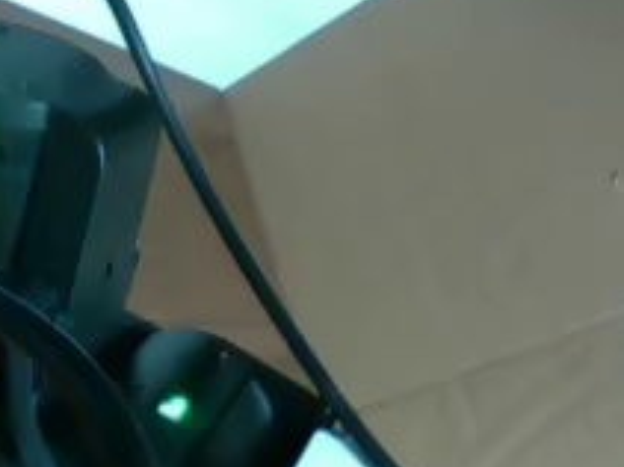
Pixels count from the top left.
Q: I'm trying to tell which is farther from the camera, pixel (x=249, y=433) or pixel (x=149, y=234).
A: Pixel (x=149, y=234) is deeper.
Q: What depth would a depth sensor at the camera report for pixel (x=146, y=240)? Measure in inches.
A: Maybe 35.0 in.
Q: Estimate how far from the lens pixel (x=279, y=116) is. Measure in inches.
A: Roughly 43.4 in.
